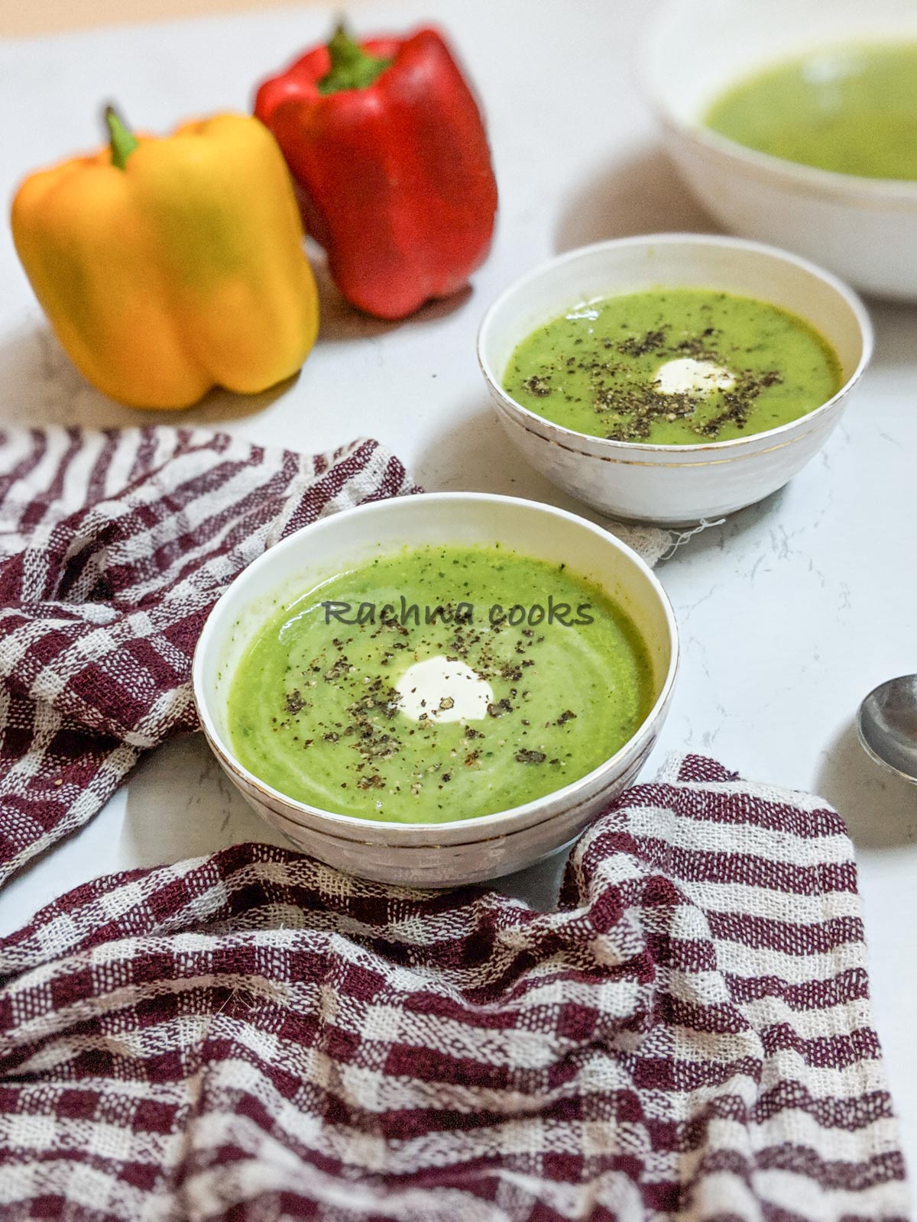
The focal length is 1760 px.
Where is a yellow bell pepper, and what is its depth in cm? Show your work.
Pixel: (171, 260)
Opposite edges: (24, 182), (313, 339)
Size in the image = √((313 − 24)² + (339 − 182)²) = 329 px
Real size ≈ 10.6 cm
Distance = focal length × real size ÷ size in the image = 1760 × 10.6 ÷ 329 = 56.7 cm
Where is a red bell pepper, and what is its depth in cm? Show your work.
Pixel: (387, 166)
Opposite edges: (340, 30), (431, 296)
Size in the image = √((431 − 340)² + (296 − 30)²) = 281 px
Real size ≈ 9.7 cm
Distance = focal length × real size ÷ size in the image = 1760 × 9.7 ÷ 281 = 60.8 cm
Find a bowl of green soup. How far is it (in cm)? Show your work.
Pixel: (435, 683)
Opposite edges: (201, 716), (674, 651)
Size in the image = √((674 − 201)² + (716 − 651)²) = 477 px
Real size ≈ 12.7 cm
Distance = focal length × real size ÷ size in the image = 1760 × 12.7 ÷ 477 = 46.9 cm
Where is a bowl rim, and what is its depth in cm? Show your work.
Pixel: (470, 822)
Opposite edges: (195, 704), (678, 657)
Size in the image = √((678 − 195)² + (704 − 657)²) = 485 px
Real size ≈ 11.9 cm
Distance = focal length × real size ÷ size in the image = 1760 × 11.9 ÷ 485 = 43.2 cm
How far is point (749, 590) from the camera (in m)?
0.524
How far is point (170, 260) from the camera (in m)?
0.567
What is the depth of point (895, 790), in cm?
46.7
